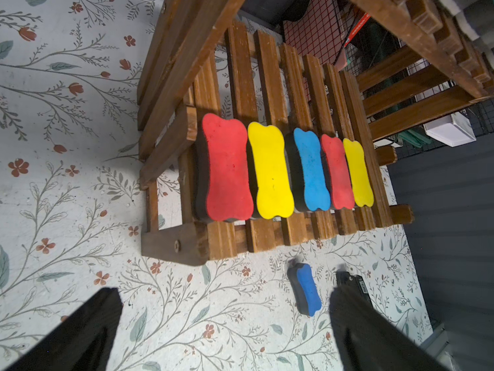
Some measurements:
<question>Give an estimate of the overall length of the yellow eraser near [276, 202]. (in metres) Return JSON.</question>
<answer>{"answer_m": 0.066}</answer>
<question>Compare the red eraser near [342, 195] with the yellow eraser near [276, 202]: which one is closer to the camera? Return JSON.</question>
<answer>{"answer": "yellow eraser"}</answer>
